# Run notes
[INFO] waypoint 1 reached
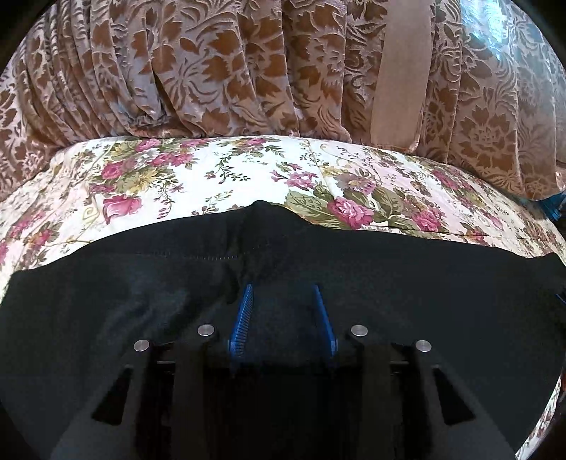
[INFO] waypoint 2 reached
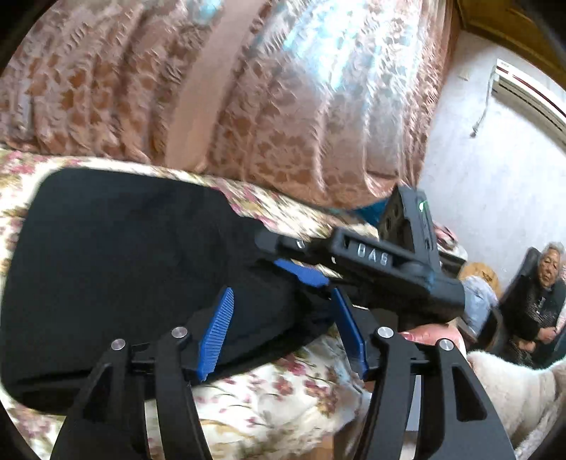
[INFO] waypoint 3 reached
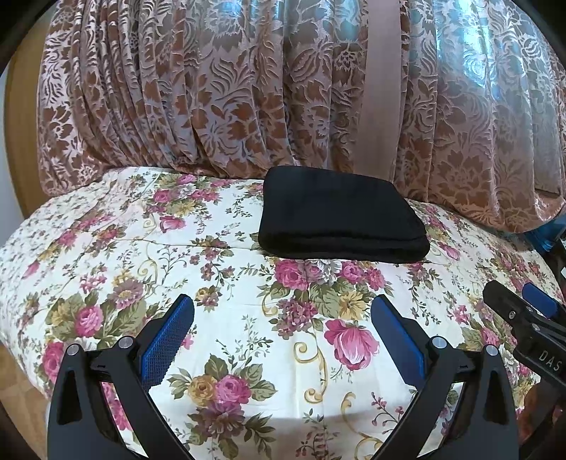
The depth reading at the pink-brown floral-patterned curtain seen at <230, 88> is forty centimetres.
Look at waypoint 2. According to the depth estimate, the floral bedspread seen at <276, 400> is fifteen centimetres from the camera.
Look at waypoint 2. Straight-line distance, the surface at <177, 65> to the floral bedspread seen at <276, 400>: sixty-five centimetres.
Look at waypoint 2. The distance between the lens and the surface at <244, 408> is thirteen centimetres.
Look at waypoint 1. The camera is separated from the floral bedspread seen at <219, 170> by twenty-six centimetres.
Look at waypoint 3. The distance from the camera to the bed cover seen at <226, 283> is twenty-eight centimetres.
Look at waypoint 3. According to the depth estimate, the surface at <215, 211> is forty-two centimetres from the camera.
